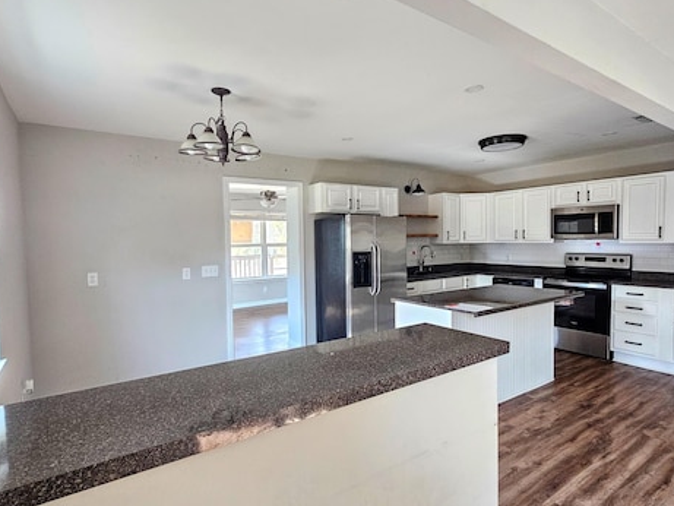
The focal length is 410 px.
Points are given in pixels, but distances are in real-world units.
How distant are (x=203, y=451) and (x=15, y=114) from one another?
3.78 m

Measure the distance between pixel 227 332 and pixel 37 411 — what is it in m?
3.73

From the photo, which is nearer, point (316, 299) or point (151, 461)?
point (151, 461)

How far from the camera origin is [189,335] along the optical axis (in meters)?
4.32

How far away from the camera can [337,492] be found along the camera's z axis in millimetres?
1001

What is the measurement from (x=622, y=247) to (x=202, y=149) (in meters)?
4.91

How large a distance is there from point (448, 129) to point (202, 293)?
118 inches

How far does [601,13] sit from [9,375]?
392cm

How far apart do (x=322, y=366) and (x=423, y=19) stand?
172cm

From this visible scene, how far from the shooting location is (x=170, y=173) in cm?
422

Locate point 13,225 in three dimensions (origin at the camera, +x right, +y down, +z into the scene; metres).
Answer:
(-2.40, -0.20, 3.17)

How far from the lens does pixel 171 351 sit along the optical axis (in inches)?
167

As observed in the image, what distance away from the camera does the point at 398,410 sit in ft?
3.60

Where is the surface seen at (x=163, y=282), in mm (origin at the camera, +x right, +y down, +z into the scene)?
(-1727, 304, 4175)

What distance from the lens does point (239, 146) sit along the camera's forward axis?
2618 mm

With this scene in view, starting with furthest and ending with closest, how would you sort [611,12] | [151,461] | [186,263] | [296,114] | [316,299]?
[316,299] → [186,263] → [296,114] → [611,12] → [151,461]

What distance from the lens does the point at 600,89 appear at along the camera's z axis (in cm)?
207

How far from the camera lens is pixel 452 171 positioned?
627 cm

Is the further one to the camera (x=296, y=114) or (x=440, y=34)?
(x=296, y=114)

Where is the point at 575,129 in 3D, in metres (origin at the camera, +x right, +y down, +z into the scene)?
(2.30, -1.19, 3.88)

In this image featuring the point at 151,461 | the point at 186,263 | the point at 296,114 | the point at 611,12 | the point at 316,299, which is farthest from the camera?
the point at 316,299

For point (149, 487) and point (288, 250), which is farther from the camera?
point (288, 250)

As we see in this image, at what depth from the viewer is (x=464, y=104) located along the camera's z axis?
3.19m
